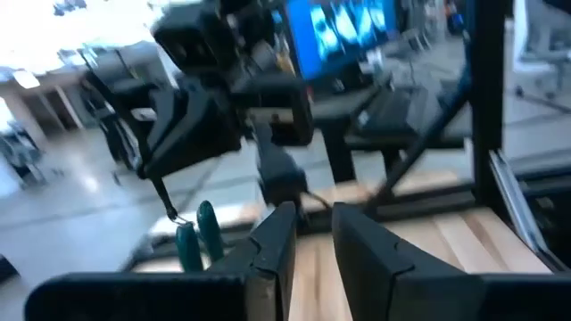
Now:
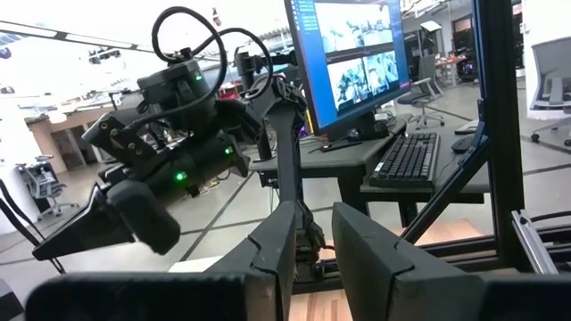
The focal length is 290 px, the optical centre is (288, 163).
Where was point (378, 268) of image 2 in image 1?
on the gripper
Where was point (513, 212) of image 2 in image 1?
[490, 152]
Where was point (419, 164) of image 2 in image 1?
[404, 114]
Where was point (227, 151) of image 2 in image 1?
moved
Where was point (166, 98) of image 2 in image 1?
moved
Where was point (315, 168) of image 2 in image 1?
hidden
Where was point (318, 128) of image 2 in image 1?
[302, 79]
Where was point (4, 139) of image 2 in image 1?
out of view
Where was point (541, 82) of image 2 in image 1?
[529, 32]
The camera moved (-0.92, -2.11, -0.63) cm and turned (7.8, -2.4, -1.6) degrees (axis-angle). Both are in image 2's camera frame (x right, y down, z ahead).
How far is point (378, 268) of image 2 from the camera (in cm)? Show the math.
In image 1: it moves with the camera, so can't triangulate
Depth ~ 6.5 cm
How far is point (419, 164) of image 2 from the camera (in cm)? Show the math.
In image 1: (404, 114)
Lens distortion: small
Corrected for the turn = (404, 114) rotated by (-7.8, 2.4, 1.6) degrees = (418, 157)
Parallax in y = 157 - 164 = -7 px, too small to triangulate
Depth ~ 79.3 cm
